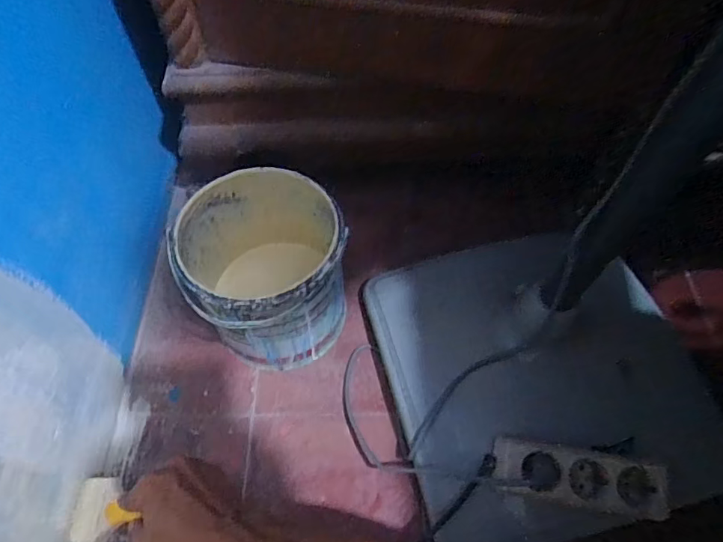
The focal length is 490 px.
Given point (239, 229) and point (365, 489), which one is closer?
point (365, 489)

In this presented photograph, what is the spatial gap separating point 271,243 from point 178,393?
8.89 inches

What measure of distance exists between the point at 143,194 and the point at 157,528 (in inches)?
17.83

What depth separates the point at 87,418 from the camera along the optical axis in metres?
0.53

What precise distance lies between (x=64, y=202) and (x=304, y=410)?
0.35 m

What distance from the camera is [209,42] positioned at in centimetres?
56.5

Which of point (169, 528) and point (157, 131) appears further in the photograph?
point (157, 131)

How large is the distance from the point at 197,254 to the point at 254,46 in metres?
0.26

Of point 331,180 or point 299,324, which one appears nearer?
point 299,324

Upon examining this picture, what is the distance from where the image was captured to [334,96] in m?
0.63

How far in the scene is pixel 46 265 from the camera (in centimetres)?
47.2

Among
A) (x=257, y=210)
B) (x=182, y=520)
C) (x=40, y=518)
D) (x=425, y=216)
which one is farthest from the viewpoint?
(x=425, y=216)

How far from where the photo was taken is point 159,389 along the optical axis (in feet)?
2.01

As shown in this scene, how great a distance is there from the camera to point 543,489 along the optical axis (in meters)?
0.47

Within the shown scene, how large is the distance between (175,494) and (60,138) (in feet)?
1.24

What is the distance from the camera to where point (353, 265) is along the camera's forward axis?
29.02 inches

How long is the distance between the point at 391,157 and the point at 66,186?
0.39m

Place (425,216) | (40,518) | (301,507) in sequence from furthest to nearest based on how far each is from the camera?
(425,216) → (301,507) → (40,518)

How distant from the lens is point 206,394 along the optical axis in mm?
613

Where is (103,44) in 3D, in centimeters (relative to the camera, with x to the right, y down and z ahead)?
(-31.1, -27.3, 58.6)

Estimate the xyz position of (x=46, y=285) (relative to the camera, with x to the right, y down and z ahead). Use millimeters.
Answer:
(-304, 14, 469)

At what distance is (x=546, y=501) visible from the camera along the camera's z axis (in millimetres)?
466

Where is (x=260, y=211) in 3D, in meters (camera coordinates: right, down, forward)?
(-0.128, -0.076, 0.619)
